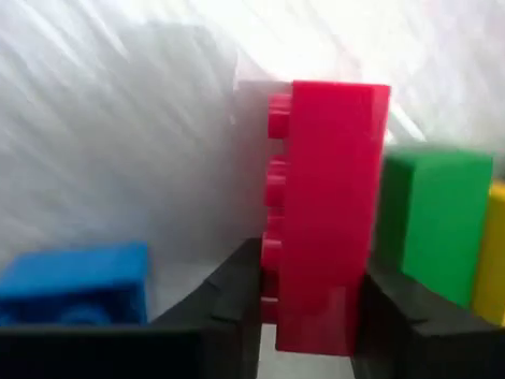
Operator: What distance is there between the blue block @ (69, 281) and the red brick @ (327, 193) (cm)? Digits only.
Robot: 6.2
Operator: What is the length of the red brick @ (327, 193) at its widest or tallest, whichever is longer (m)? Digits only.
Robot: 0.063
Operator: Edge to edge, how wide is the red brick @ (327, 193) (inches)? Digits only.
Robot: 1.0
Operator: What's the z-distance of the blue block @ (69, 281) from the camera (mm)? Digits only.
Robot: 80
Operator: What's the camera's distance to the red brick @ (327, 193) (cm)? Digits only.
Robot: 7.6
